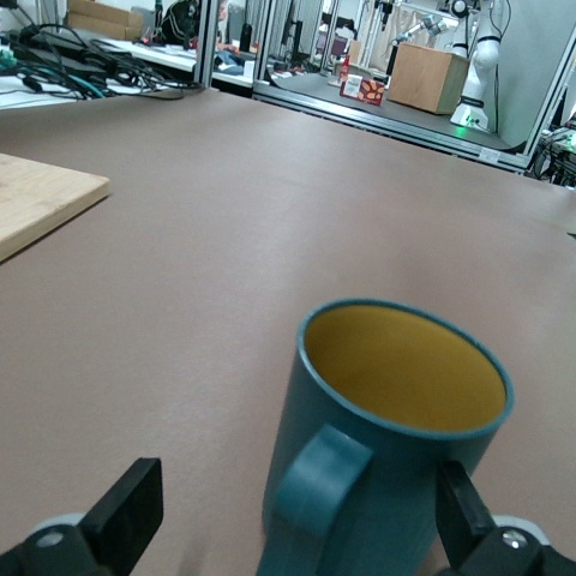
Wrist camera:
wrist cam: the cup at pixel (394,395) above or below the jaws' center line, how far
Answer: Up: 13 millimetres
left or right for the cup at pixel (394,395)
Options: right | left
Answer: right
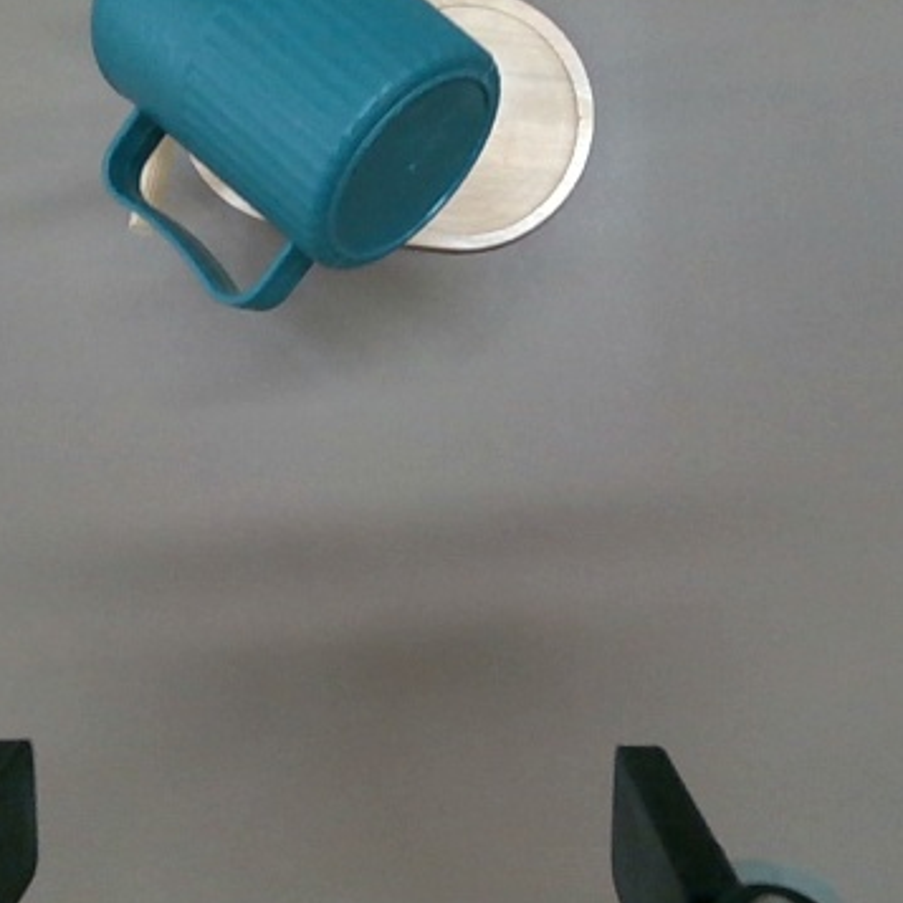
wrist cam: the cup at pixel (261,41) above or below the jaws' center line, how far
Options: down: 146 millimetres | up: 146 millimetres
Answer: up: 146 millimetres
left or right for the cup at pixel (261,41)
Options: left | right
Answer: left
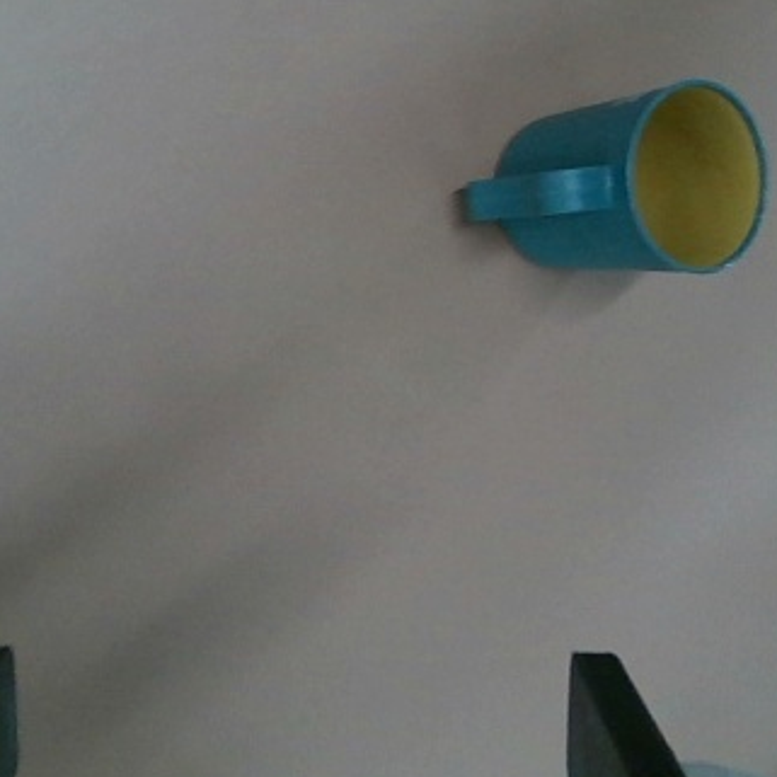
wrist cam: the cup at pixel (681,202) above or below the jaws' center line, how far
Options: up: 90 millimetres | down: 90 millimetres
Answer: up: 90 millimetres
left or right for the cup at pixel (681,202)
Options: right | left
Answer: right
